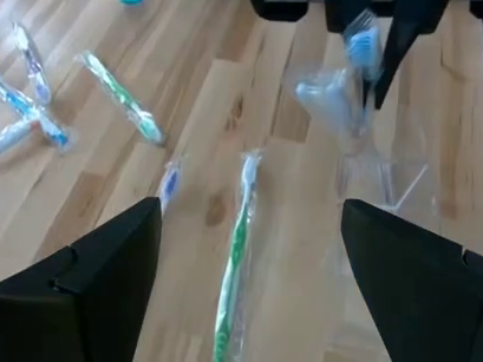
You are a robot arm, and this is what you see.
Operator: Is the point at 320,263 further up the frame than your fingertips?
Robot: no
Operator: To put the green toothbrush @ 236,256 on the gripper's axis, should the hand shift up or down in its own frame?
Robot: down
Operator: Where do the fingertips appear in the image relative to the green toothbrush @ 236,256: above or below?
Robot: above
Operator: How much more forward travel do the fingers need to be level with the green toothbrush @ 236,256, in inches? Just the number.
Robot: 7.5
